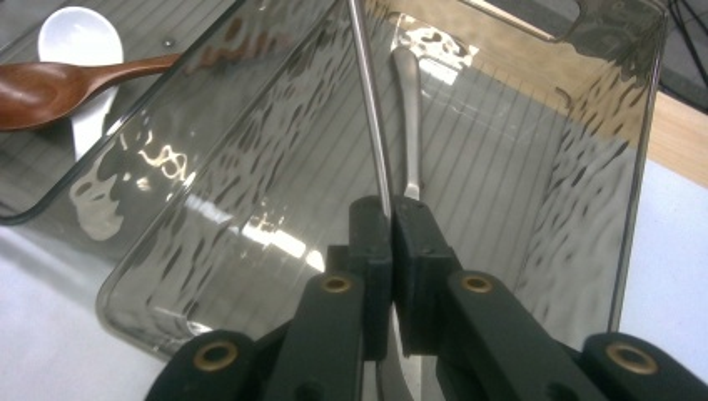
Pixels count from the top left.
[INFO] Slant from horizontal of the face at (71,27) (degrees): 20
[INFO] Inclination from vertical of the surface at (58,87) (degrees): 69
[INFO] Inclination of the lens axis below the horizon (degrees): 68
